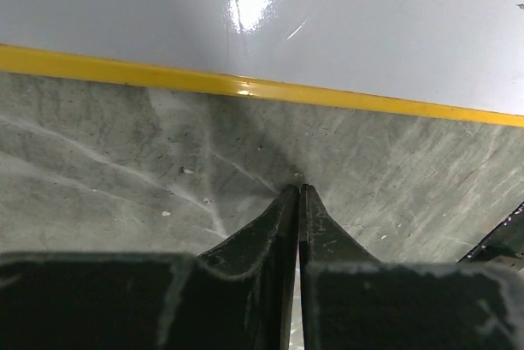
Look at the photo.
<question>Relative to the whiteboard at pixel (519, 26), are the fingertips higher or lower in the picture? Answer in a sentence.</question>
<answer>The fingertips are lower in the picture.</answer>
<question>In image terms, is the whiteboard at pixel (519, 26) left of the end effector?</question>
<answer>No.</answer>
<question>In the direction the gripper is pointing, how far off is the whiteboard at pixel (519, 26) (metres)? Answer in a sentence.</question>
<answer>Measured along the approach axis, the fingertips are short of the whiteboard at pixel (519, 26) by 0.044 metres.</answer>
